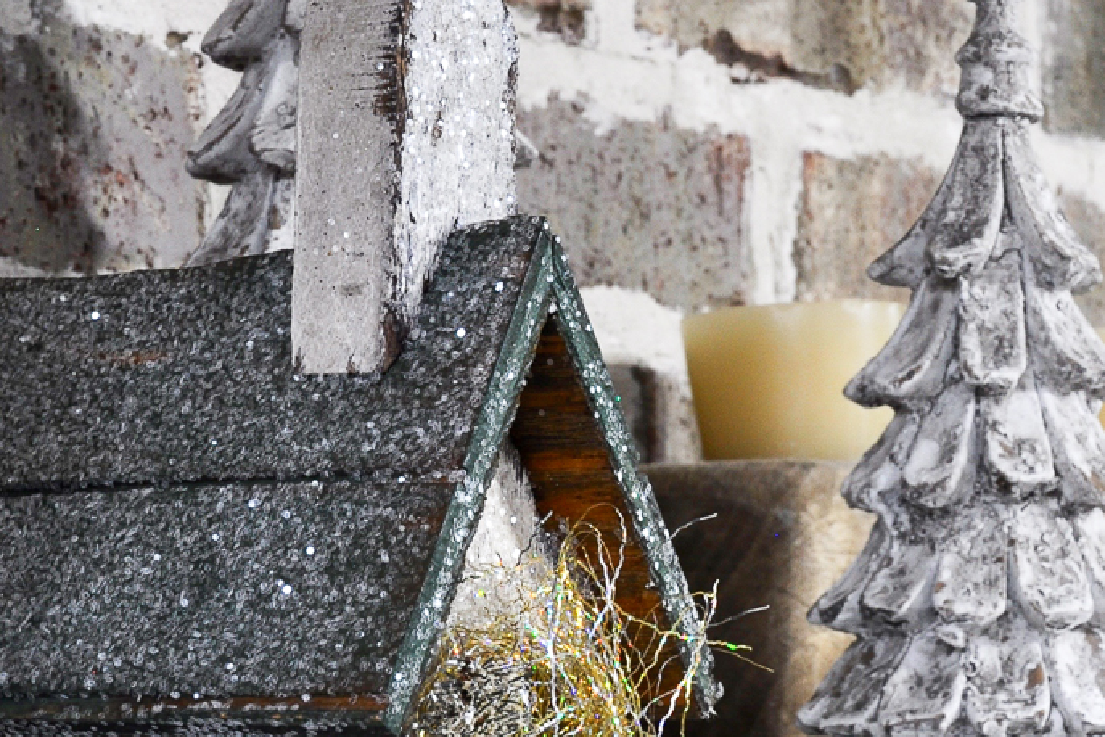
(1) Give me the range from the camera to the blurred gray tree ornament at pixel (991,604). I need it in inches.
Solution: 34.7 inches
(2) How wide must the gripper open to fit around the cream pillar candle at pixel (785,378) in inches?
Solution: 2.4 inches
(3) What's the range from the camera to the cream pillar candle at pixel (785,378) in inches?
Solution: 40.9 inches
